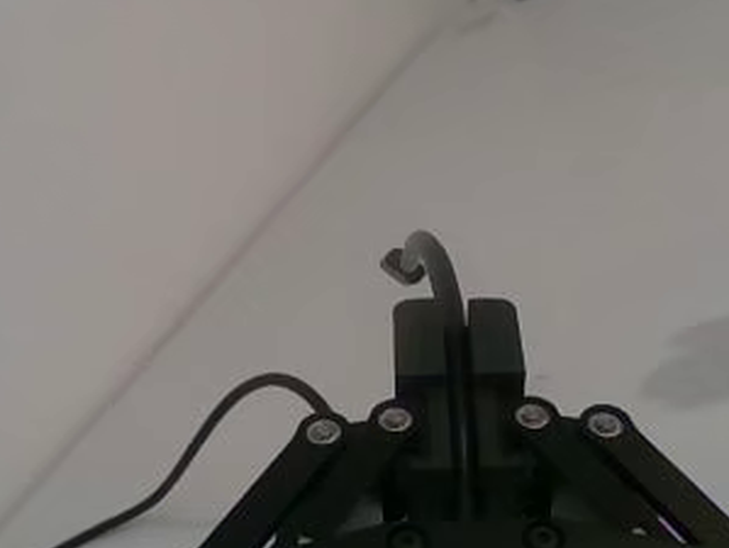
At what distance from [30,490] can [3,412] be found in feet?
0.139

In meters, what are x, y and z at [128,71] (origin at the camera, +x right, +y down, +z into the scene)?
(-0.135, -0.117, 0.554)

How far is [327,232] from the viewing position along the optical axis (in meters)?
0.611

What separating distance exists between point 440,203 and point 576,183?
0.087 m

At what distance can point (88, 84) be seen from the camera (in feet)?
1.743

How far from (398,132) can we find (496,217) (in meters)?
0.183

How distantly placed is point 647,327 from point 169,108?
31.9cm

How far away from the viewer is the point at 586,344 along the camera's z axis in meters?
0.414

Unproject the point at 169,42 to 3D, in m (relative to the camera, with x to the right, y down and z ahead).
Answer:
(-0.118, -0.141, 0.583)

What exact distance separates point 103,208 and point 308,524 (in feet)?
1.406

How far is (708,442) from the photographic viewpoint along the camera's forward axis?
34.4 cm

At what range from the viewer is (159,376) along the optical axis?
0.540 metres

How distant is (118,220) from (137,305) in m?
0.050

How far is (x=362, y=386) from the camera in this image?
460 mm

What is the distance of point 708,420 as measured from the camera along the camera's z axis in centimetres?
35.2

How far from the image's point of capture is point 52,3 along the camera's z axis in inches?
20.25

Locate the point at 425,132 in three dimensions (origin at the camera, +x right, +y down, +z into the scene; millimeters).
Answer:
(44, -102, 686)

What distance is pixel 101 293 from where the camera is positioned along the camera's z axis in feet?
1.749
